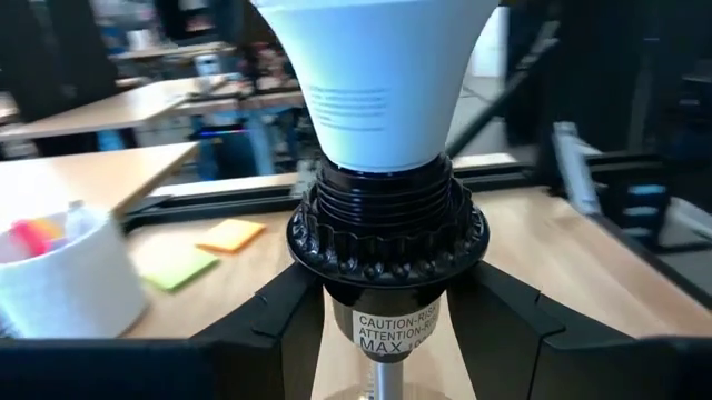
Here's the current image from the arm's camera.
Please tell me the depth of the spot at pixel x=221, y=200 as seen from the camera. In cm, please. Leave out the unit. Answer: 67.5
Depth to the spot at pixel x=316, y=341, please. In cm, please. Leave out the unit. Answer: 8.7
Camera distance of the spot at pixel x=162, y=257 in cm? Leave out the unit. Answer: 53.3
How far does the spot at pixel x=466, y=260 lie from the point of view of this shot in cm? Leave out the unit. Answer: 8.5
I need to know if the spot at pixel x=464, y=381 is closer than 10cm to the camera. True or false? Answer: False
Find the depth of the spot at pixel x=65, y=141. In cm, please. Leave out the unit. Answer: 196.4
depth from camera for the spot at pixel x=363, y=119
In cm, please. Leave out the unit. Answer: 7.1
